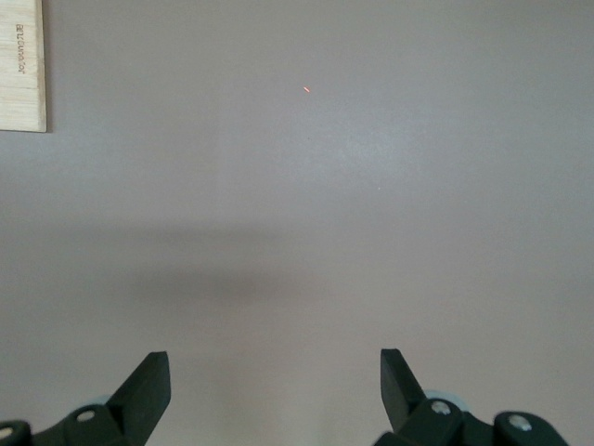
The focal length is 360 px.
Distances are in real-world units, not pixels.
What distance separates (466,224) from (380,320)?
21.4 centimetres

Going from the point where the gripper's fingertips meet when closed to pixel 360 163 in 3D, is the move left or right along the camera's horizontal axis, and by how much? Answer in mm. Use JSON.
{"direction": "right", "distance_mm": 109}

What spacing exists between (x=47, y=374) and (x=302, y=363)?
17.54 inches

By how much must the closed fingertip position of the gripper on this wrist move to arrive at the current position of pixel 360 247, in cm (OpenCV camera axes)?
(11.2, -2.1, 43.3)

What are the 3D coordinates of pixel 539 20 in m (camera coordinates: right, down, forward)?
(0.373, -0.315, 0.552)

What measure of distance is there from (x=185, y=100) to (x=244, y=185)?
0.531ft

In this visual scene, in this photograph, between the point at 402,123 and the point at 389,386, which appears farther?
the point at 402,123

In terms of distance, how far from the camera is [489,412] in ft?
2.080

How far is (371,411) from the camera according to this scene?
63.4cm

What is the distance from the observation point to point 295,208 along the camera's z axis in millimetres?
589

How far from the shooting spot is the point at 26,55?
539 millimetres

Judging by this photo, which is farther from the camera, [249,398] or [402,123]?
[249,398]

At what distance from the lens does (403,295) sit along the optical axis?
607 millimetres

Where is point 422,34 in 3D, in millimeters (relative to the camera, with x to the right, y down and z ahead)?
(192, -295, 555)

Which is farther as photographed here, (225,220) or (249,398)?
(249,398)

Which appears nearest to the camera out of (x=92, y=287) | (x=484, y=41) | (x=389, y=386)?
(x=389, y=386)

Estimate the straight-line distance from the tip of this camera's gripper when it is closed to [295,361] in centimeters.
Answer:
49.2

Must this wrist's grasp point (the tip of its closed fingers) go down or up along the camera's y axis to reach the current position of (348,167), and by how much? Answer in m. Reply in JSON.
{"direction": "up", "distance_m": 0.151}

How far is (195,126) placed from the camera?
57.1 cm

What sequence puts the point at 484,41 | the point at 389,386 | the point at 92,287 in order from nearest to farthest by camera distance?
the point at 389,386 < the point at 484,41 < the point at 92,287

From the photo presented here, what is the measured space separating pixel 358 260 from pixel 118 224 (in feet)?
1.320

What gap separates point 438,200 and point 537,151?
0.581 feet

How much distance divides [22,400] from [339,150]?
701 mm

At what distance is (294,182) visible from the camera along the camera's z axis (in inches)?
22.97

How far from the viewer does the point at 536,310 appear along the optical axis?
2.003 ft

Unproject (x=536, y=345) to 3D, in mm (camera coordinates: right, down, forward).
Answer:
(413, 210, 618)

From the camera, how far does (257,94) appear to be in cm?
56.6
